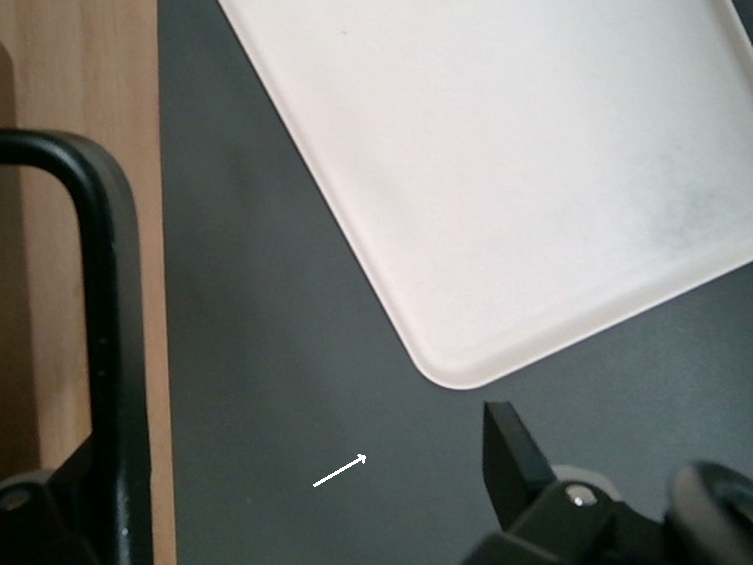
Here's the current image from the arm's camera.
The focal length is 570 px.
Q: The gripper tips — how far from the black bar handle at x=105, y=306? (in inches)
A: 2.7 inches.
